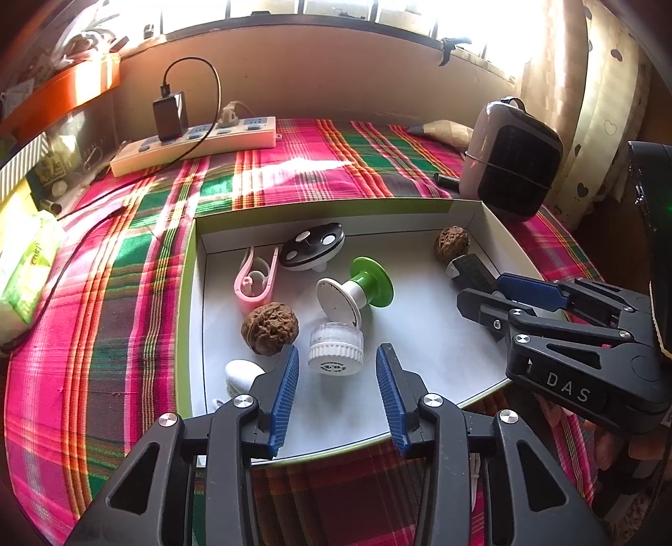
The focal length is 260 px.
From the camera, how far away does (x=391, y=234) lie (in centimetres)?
20.5

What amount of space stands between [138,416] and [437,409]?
15.0 centimetres

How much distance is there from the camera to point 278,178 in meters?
0.24

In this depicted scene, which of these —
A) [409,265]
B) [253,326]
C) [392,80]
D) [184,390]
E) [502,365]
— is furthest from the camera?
[392,80]

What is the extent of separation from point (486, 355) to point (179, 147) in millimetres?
397

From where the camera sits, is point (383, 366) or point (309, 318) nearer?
point (383, 366)

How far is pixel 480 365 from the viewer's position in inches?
5.66

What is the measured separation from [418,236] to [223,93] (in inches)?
17.97

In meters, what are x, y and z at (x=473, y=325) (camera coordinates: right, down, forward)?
(0.097, 0.028, 0.162)

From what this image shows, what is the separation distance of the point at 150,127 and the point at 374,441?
1.989ft

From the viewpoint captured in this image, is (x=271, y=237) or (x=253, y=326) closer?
(x=253, y=326)

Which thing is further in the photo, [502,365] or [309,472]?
[502,365]

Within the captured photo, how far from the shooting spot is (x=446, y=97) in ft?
1.40

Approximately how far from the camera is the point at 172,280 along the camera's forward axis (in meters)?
0.16

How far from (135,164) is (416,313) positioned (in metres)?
0.39

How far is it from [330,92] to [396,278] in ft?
1.45

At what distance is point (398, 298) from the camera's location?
16.8cm

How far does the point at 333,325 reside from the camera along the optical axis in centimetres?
12.2

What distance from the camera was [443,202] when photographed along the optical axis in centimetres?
19.3

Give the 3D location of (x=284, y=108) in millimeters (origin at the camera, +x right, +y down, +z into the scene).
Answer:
(-101, -347, 414)

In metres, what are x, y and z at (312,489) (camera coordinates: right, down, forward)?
(-0.011, 0.098, 0.095)

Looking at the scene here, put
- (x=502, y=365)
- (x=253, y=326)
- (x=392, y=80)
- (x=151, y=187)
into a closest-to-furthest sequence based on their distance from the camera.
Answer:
1. (x=253, y=326)
2. (x=502, y=365)
3. (x=151, y=187)
4. (x=392, y=80)

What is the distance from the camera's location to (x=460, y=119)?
47.2 cm
